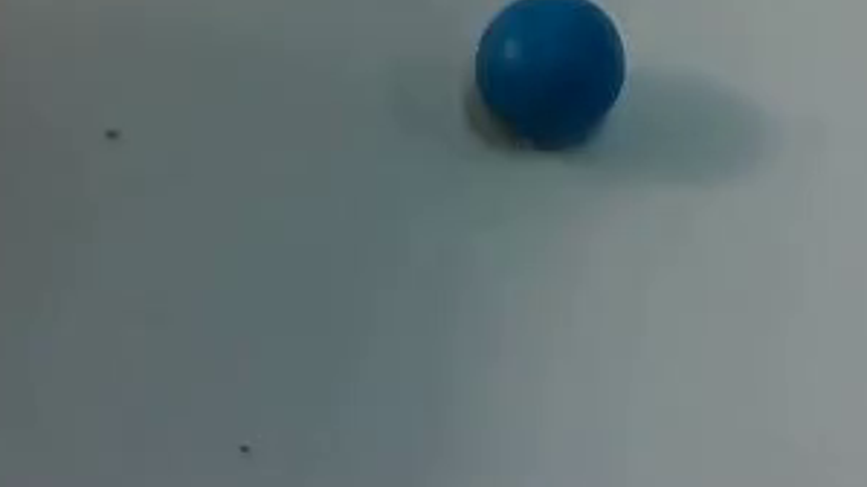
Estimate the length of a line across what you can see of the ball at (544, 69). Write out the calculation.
Real size: about 4.4 cm
Edge pixels: (474, 56), (622, 85)
Size in pixels = sqrt((622 - 474)^2 + (85 - 56)^2) = 151 px
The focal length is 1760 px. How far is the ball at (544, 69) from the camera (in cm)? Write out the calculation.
Depth = focal length * real size / size in pixels = 1760 * 4.4 / 151 = 51.3 cm
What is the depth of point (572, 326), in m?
0.48
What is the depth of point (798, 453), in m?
0.46
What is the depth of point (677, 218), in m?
0.51
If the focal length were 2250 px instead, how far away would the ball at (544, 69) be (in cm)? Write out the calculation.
Depth = focal length * real size / size in pixels = 2250 * 4.4 / 151 = 65.6 cm
